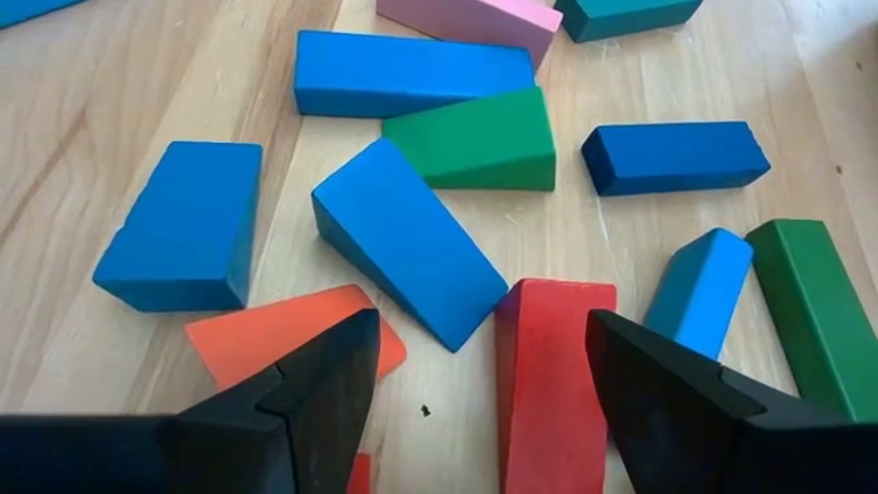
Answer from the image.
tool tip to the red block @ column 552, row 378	0.029m.
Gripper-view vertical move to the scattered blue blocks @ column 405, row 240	Up.
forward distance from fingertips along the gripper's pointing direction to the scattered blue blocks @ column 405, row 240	0.029m.
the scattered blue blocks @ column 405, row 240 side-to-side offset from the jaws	Left by 0.022m.
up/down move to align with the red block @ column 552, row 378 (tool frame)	Down by 0.021m.
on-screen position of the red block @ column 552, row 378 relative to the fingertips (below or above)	Below.
